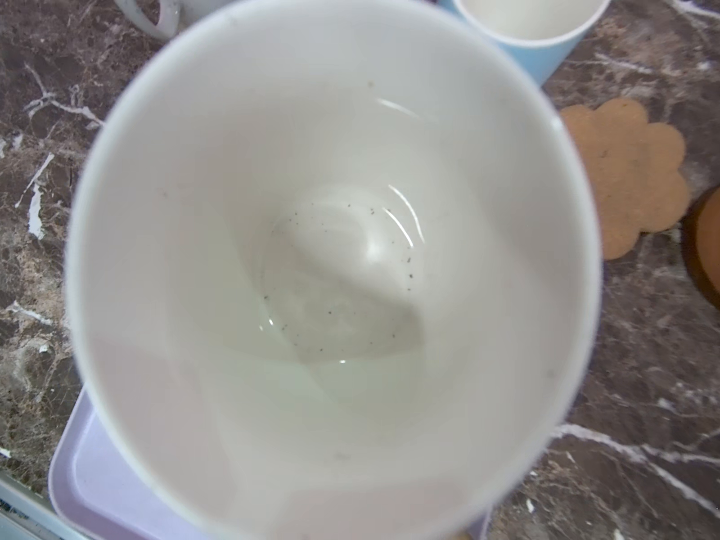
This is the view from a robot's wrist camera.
Which of the two, the point at (x=355, y=479) or the point at (x=675, y=98), is further from the camera?
the point at (x=675, y=98)
What's nearer the camera in this picture, the point at (x=611, y=84) or the point at (x=660, y=459)?
the point at (x=660, y=459)
How far off is the point at (x=96, y=459) from whoever took this picture?
~8.7 inches
